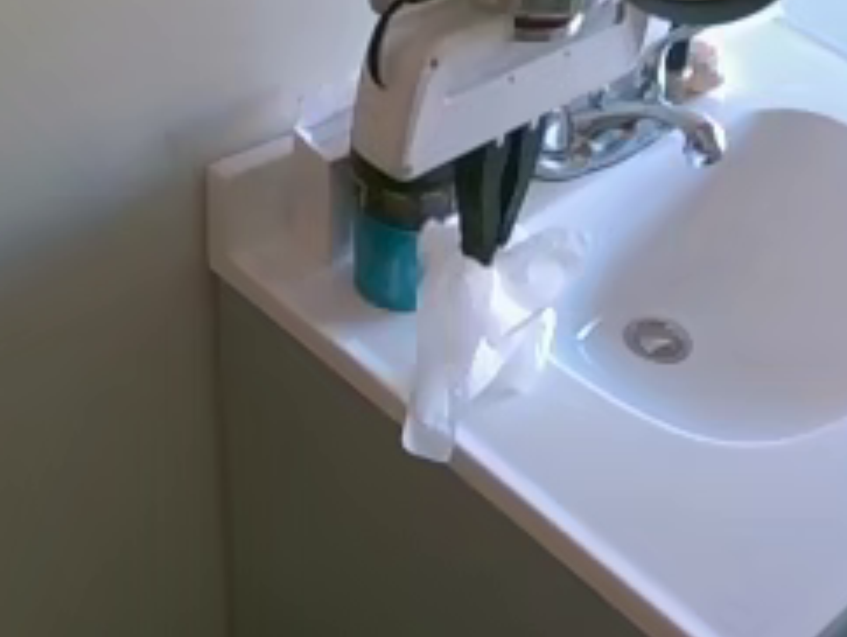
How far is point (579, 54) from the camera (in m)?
0.739
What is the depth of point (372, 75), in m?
0.655
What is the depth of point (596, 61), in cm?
75.6
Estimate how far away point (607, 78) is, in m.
0.774
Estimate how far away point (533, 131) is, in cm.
75.8
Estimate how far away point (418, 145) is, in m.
0.671
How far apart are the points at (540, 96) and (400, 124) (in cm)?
10.4
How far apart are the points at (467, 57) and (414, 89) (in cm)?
3.5
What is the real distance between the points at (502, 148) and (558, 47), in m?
0.061
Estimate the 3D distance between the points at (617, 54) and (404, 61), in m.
0.167
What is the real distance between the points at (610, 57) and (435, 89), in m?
0.144
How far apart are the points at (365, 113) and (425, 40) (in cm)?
5.0
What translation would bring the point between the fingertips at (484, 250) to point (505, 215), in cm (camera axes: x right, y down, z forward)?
1.3, -1.8, -2.4
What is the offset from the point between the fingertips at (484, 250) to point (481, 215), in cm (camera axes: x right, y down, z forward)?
0.0, -1.7, -3.3
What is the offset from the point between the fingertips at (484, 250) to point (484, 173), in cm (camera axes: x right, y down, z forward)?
0.3, -3.7, -5.8
